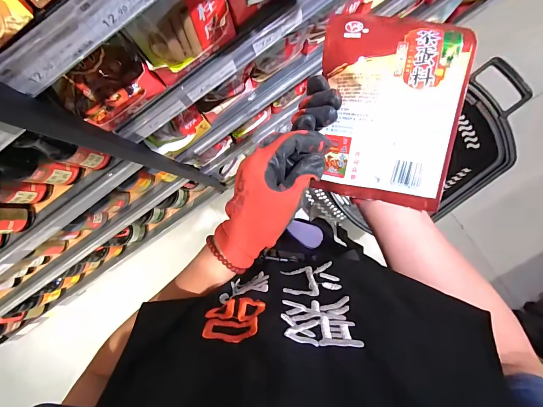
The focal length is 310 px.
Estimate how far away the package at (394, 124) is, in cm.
30.4
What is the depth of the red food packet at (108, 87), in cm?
46.2
